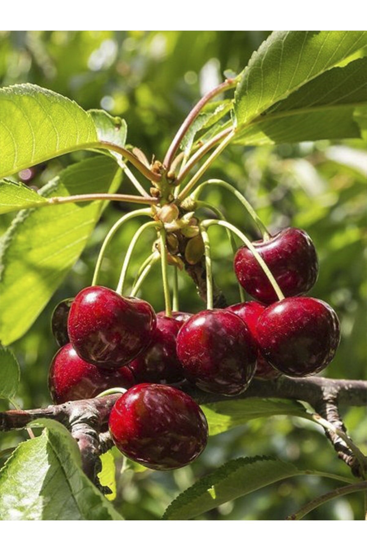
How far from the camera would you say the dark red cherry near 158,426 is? approx. 30.7 cm
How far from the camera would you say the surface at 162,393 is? approx. 31.0 cm
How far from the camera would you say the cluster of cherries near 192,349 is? approx. 32.5 cm
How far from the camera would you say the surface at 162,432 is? approx. 30.7 cm
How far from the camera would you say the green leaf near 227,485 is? approx. 36.0 cm
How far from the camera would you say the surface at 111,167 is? approx. 42.6 cm
